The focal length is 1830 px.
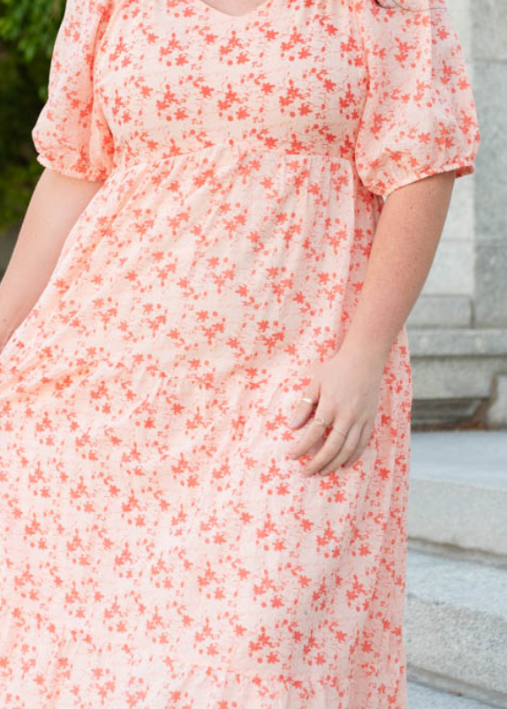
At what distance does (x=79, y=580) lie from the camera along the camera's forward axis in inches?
107

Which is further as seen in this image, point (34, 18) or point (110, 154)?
point (34, 18)

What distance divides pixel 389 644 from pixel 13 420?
0.67 m

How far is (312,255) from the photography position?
264cm

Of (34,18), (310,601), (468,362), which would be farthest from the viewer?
(34,18)

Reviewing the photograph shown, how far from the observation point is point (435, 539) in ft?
15.3

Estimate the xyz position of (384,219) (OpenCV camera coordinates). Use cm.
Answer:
(18, -19, 259)

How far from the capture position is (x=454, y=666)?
386 cm

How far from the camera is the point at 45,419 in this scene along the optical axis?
2774 mm

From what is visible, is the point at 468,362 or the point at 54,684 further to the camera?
the point at 468,362

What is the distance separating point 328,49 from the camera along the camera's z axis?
2585mm

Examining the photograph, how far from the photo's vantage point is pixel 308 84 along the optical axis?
2.59 m

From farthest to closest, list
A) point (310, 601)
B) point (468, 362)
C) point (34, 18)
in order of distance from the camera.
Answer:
1. point (34, 18)
2. point (468, 362)
3. point (310, 601)

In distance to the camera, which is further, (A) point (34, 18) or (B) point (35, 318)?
(A) point (34, 18)

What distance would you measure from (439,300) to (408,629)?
204 cm

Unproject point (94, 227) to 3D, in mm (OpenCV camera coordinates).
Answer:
(-241, -192, 2762)

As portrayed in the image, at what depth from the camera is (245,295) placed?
2625 millimetres

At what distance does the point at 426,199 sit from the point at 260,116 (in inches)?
10.4

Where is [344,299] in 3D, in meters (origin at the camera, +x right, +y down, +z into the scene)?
(0.13, -0.08, 2.62)

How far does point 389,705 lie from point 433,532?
2.00m

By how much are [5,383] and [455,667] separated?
144 centimetres

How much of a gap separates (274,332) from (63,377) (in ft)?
1.15

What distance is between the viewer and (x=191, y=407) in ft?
8.67
